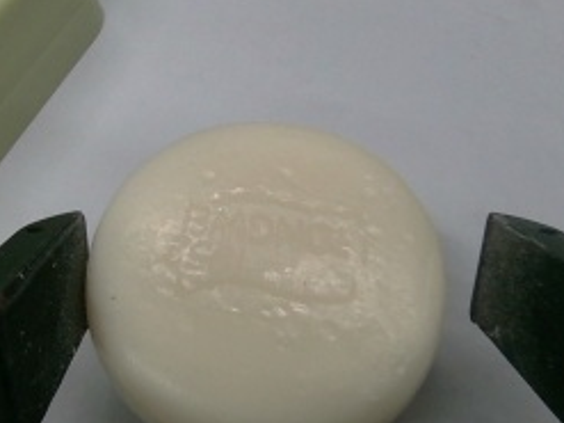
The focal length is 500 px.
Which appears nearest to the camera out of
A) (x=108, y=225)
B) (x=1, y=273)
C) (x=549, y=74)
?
(x=1, y=273)

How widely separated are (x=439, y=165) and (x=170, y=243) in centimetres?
8.8

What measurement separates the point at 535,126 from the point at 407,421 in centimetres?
9.5

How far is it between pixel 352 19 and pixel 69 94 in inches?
3.78

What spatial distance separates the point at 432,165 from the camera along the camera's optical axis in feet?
0.47

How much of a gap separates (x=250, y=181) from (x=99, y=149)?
66 mm

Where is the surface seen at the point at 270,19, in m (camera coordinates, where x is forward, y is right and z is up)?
(0.169, -0.004, 0.065)

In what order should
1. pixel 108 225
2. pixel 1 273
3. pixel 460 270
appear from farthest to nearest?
pixel 460 270 → pixel 108 225 → pixel 1 273

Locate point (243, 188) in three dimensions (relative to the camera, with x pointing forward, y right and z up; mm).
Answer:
(92, -7, 4)

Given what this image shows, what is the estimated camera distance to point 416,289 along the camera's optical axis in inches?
3.36

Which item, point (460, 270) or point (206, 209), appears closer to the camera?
point (206, 209)

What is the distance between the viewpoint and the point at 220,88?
0.15 m

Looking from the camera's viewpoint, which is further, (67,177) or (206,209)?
(67,177)

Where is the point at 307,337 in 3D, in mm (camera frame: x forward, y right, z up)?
(79, 4, -20)

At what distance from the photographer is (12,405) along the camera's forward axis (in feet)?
0.21

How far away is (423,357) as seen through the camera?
8.3 centimetres

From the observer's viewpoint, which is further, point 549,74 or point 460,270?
point 549,74

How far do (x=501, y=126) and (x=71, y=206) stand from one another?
0.409 ft

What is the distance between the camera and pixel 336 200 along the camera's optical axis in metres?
0.09

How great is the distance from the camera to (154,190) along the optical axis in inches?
3.53

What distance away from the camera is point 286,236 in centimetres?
8.7

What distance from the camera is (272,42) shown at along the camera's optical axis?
16.4 cm
